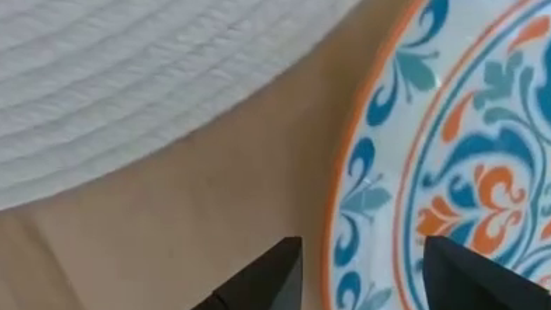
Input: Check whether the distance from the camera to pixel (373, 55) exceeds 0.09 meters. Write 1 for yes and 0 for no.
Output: 1
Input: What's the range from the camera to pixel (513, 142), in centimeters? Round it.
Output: I'd say 13 centimeters.
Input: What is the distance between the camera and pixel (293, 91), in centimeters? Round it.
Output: Pixel (293, 91) sits about 12 centimeters away.
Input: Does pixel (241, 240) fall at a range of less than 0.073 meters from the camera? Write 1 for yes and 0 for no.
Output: 0
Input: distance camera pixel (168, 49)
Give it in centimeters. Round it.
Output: I'd say 11 centimeters.
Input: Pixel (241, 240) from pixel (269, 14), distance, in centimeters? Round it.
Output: approx 6 centimeters
